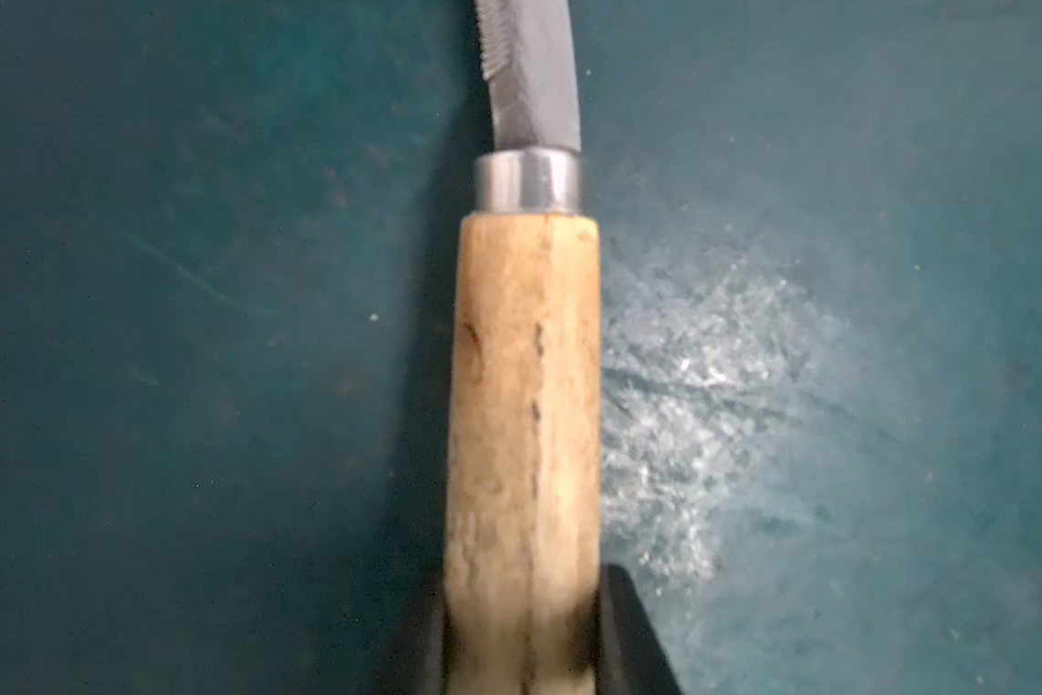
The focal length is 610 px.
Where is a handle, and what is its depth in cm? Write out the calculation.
Pixel: (521, 488)
Endpoints: (446, 521), (598, 524)
Span in pixels = √((598 − 446)² + (524 − 521)²) = 152 px
Real span ≈ 2.0 cm
Distance = focal length × real span ÷ span in pixels = 610 × 2.0 ÷ 152 = 8.0 cm
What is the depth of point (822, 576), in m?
0.108
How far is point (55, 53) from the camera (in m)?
0.085
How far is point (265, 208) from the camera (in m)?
0.090
